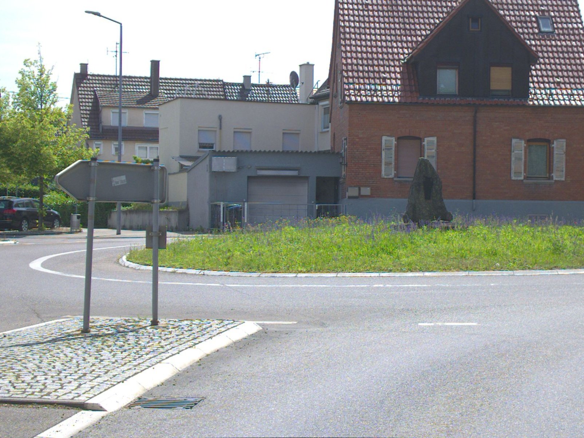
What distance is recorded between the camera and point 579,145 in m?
46.1

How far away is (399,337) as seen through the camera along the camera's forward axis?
1292cm

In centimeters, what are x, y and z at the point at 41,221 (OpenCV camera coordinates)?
(-1062, 8, 5313)

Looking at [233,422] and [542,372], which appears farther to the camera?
[542,372]

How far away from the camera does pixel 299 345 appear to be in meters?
12.3

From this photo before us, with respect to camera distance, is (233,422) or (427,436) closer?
(427,436)

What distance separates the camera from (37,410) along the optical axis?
854 cm

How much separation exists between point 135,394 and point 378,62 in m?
38.6

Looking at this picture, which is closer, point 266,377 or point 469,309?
point 266,377

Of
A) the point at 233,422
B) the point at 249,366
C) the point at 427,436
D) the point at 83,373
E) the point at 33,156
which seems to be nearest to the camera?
the point at 427,436

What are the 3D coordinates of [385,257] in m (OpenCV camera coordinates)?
(1.80, 0.73, 23.99)

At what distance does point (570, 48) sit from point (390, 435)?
42.2m

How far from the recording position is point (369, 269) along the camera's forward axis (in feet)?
73.7

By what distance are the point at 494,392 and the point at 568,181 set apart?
37818mm

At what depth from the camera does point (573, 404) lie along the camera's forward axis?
866 centimetres

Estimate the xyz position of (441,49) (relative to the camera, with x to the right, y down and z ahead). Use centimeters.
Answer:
(548, -618, 4592)

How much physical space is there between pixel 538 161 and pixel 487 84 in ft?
11.1

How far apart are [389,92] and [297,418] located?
1502 inches

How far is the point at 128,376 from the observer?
9752 millimetres

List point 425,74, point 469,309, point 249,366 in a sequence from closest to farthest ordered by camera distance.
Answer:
point 249,366, point 469,309, point 425,74

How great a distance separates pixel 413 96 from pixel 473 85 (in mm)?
2341

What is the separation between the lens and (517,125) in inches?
1811

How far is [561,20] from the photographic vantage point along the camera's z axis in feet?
160
